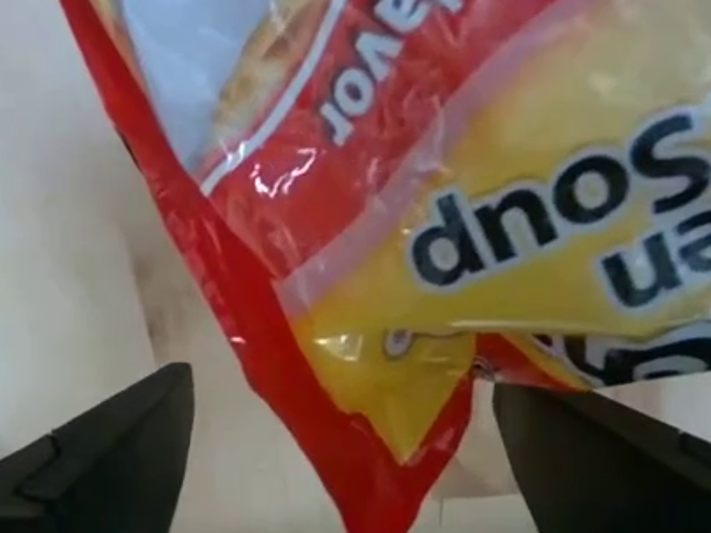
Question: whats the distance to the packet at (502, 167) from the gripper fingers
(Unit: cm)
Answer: 6.5 centimeters in a straight line.

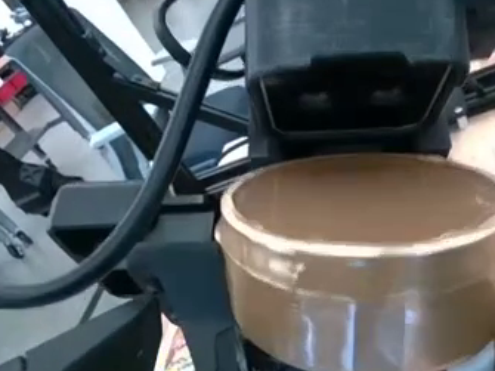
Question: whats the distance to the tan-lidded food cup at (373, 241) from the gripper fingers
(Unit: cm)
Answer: 3.8 centimeters in a straight line.

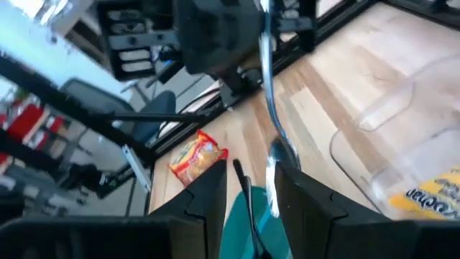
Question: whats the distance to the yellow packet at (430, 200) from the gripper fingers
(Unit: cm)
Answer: 21.1 centimeters in a straight line.

